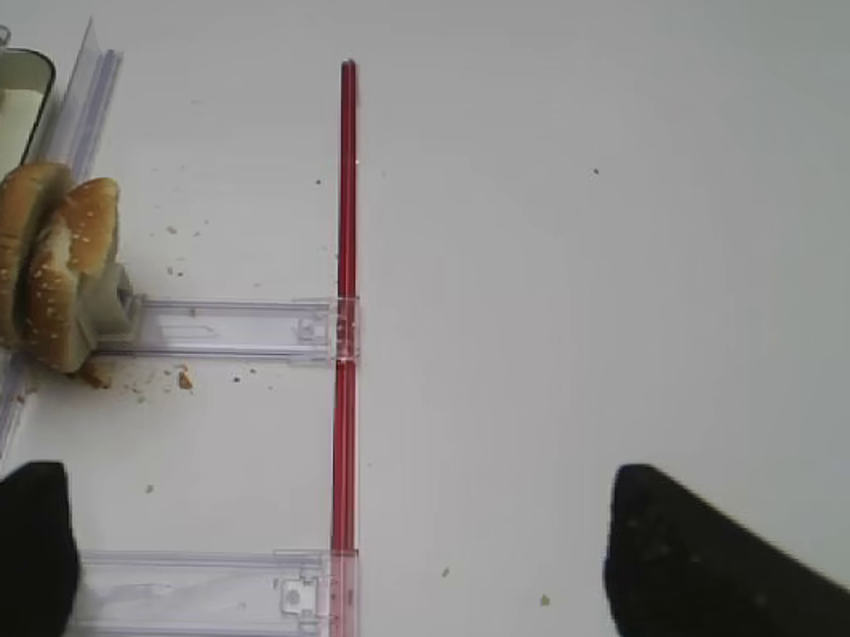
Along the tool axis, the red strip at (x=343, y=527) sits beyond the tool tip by 18.9 centimetres.
